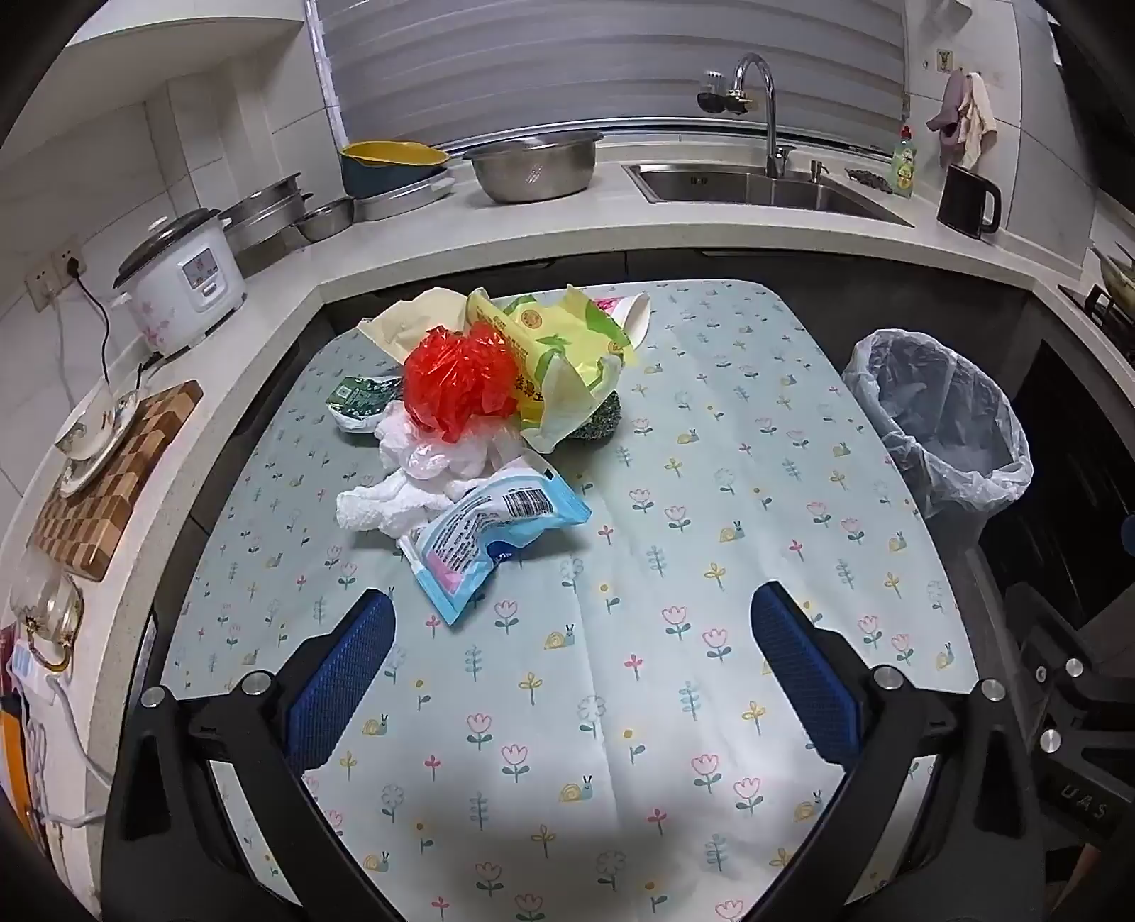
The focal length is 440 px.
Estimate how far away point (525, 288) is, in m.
0.630
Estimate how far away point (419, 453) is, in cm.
30.6
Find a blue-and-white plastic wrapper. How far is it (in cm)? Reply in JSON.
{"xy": [455, 552], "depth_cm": 25.6}
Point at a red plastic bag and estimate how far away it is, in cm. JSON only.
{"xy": [455, 379], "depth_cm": 27.6}
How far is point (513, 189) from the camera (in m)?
0.681
